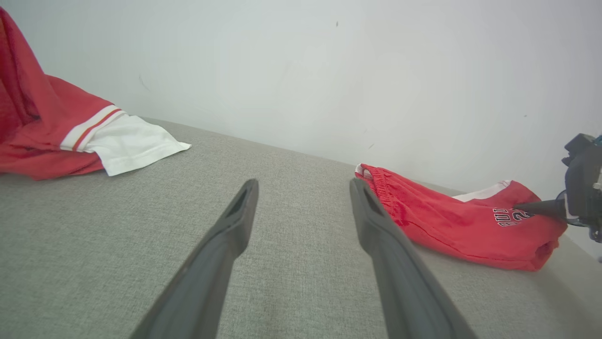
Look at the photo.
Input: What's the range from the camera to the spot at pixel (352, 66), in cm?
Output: 53.8 cm
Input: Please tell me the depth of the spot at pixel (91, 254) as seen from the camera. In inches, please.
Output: 7.2 in
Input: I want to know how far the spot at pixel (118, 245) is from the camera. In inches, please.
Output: 7.7 in
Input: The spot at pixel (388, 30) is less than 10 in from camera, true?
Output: no
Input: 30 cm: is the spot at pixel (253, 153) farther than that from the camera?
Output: yes
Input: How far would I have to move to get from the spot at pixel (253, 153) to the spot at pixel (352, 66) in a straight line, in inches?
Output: 13.1 in
